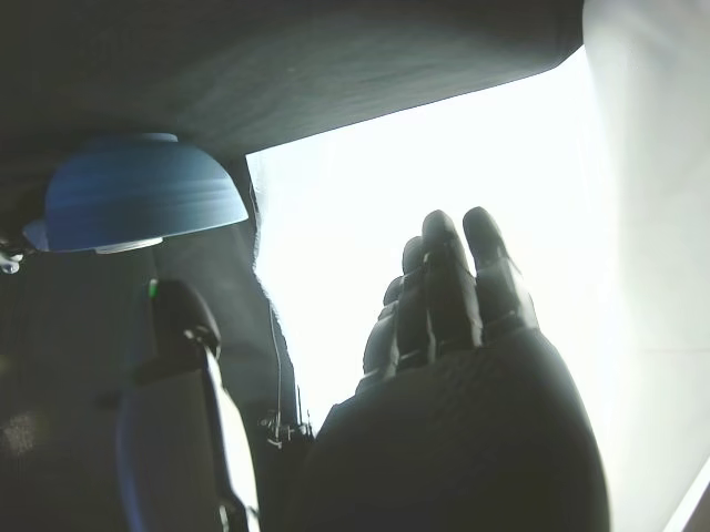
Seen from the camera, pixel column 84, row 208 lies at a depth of 201 mm.
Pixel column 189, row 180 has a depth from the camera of 225 mm.
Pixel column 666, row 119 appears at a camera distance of 193 mm.
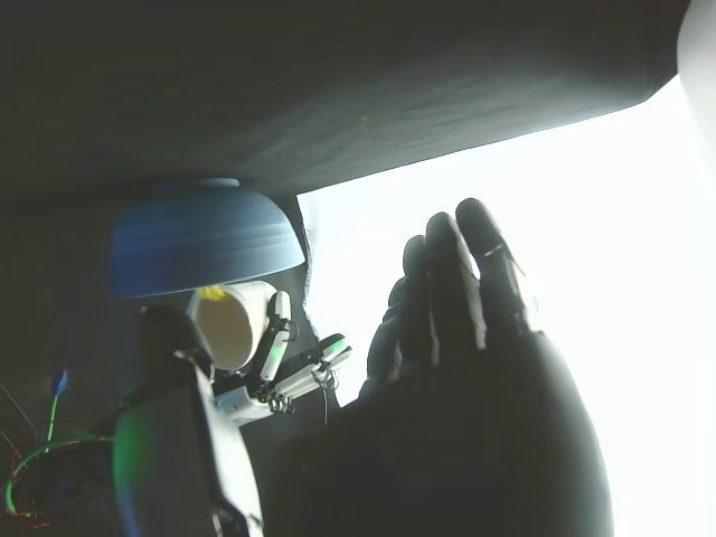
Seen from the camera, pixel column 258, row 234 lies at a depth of 227 mm.
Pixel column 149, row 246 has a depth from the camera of 206 mm.
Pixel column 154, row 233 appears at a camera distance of 206 mm.
